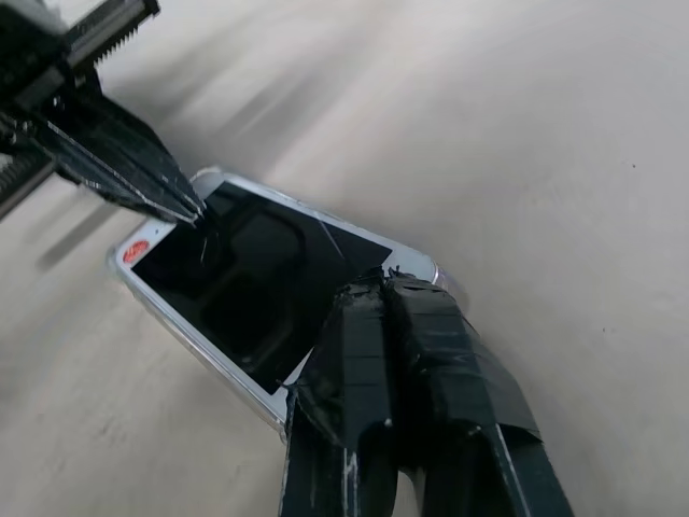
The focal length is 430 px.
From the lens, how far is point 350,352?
0.064 meters

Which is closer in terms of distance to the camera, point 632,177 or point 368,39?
point 632,177

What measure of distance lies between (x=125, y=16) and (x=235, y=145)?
2.37 inches

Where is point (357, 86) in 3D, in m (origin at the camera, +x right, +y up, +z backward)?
(0.008, 0.073, -0.181)

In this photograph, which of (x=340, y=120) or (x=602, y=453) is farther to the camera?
(x=340, y=120)

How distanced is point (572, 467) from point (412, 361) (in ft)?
0.150

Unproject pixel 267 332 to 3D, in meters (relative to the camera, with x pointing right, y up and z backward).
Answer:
(-0.019, -0.020, -0.115)

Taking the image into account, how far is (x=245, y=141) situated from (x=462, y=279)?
112 mm

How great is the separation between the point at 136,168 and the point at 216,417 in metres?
0.089

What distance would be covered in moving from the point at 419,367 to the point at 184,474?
7.6cm

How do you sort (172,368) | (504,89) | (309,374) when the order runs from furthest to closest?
(504,89) → (172,368) → (309,374)

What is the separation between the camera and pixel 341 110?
175 millimetres

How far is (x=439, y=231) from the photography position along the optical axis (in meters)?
0.125

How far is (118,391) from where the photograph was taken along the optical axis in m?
0.126

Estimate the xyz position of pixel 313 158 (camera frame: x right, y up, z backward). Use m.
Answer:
(-0.009, 0.037, -0.161)

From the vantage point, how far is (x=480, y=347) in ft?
0.225

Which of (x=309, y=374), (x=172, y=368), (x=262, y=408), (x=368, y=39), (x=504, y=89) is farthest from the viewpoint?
(x=368, y=39)

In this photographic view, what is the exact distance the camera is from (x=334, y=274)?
12.0cm

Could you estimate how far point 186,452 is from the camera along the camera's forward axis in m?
0.108

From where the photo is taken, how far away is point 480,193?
0.129 m

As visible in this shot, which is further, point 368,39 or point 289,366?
point 368,39

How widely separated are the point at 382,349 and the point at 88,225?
159 millimetres

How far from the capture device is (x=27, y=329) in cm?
15.3
